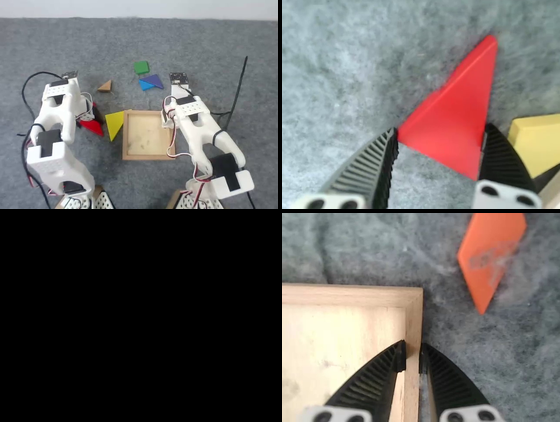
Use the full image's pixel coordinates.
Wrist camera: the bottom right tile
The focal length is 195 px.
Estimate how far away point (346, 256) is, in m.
0.109
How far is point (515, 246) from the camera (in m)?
0.099
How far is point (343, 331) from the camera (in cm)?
12.1
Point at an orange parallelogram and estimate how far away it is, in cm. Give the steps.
Location: (492, 250)
Edge pixels: (461, 244), (506, 265)
Apparent size = √((506 - 461)² + (265 - 244)²) = 50 px
Actual size ≈ 2.6 cm
Depth = focal length · actual size / apparent size = 195 · 2.6 / 50 = 10.1 cm
